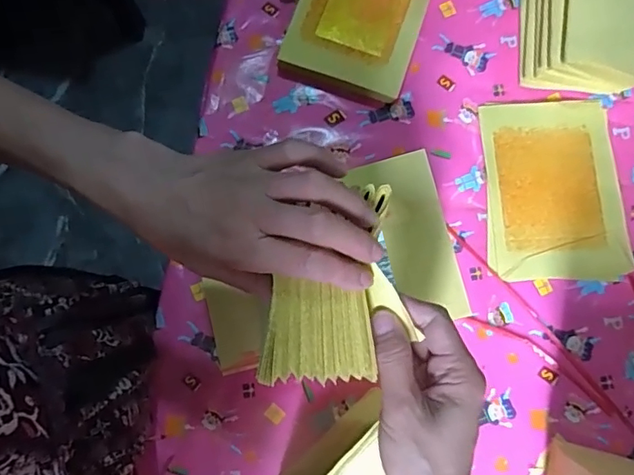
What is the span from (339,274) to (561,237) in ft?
1.537

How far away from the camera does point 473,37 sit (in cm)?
68.8

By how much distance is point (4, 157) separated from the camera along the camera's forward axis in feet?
1.031

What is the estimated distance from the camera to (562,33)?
0.622m

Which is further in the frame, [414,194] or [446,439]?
[414,194]

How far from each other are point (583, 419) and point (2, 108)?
664 mm

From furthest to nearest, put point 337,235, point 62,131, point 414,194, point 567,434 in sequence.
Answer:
point 567,434, point 414,194, point 62,131, point 337,235

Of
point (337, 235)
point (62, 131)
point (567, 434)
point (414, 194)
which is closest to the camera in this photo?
point (337, 235)

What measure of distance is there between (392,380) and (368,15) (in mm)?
521

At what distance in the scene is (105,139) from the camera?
30.4 cm

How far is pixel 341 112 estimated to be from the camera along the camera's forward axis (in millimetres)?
665

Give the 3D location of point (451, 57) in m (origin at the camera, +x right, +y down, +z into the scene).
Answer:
(0.180, -0.241, 0.684)

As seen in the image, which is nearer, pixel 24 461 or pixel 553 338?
pixel 24 461

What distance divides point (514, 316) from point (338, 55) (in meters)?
0.396

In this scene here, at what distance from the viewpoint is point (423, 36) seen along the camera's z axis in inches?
26.86

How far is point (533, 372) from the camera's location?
623mm

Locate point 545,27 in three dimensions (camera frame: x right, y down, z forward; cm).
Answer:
(28.8, -26.5, 64.8)

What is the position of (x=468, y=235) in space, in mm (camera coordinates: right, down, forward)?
(191, -3, 646)

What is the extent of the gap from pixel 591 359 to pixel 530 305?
9.4cm

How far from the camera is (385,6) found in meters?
0.663

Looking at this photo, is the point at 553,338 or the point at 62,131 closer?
the point at 62,131

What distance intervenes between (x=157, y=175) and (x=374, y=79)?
16.78 inches

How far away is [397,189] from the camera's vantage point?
48.0 cm
